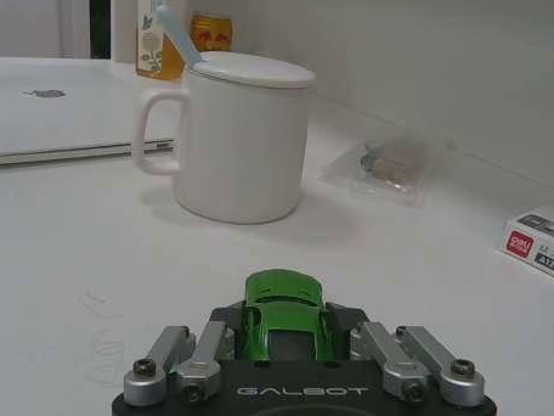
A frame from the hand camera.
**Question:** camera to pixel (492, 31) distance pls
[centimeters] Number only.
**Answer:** 50.0

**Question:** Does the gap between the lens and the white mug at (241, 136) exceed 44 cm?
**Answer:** no

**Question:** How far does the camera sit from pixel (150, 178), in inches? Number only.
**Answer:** 14.1

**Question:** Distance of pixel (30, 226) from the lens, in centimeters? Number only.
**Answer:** 27.6

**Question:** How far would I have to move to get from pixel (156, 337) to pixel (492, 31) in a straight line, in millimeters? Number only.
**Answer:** 471

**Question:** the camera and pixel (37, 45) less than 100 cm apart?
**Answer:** no

